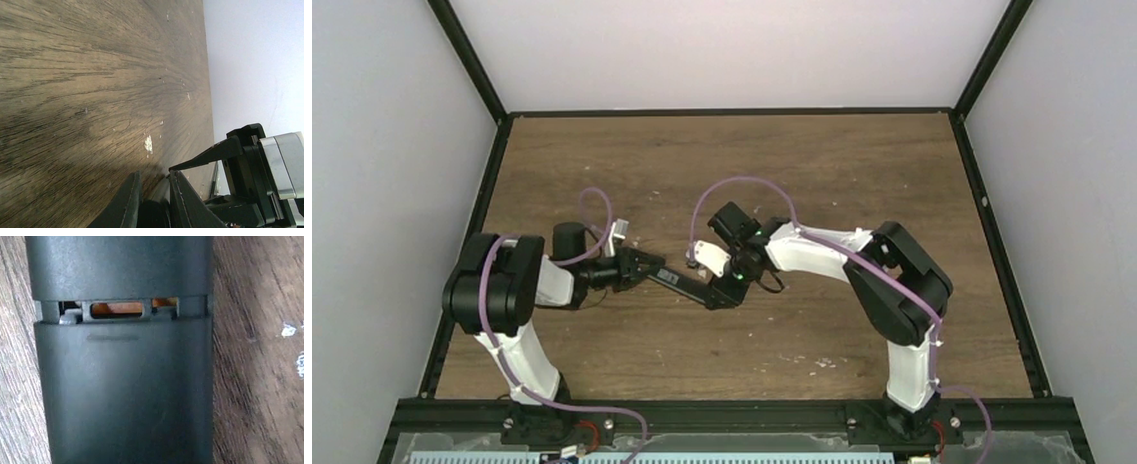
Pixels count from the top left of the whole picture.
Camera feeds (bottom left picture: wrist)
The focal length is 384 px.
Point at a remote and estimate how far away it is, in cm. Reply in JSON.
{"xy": [117, 253], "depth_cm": 7.4}
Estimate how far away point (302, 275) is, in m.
0.096
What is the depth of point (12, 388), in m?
0.114
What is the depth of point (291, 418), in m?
0.098
